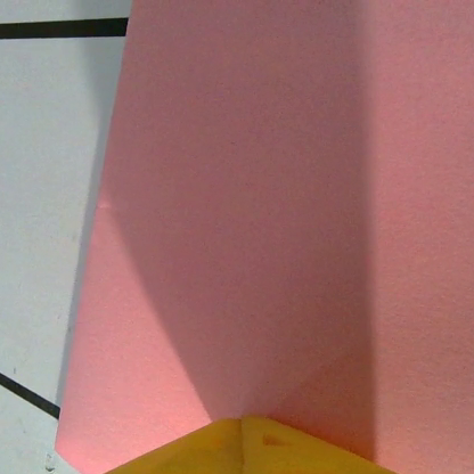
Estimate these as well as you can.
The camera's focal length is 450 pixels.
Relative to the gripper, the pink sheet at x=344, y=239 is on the right.
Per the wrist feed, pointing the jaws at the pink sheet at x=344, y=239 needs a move up.
